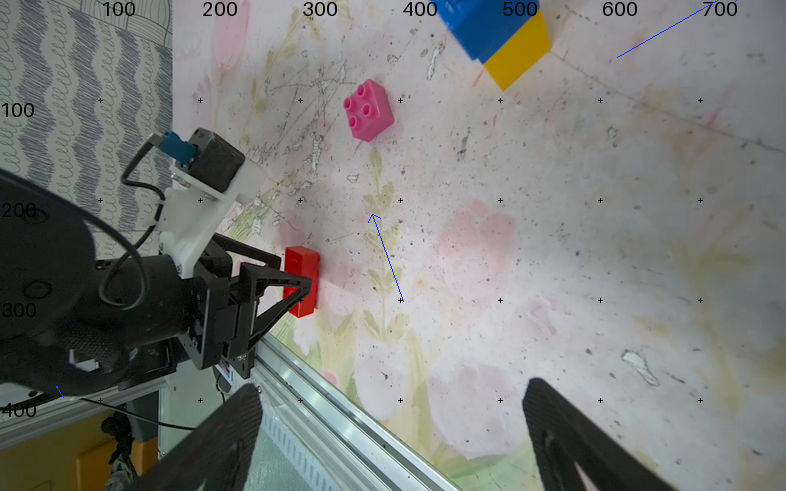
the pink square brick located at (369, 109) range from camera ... 212 millimetres.
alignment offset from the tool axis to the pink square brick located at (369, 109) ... Left 17 millimetres and up 77 millimetres.
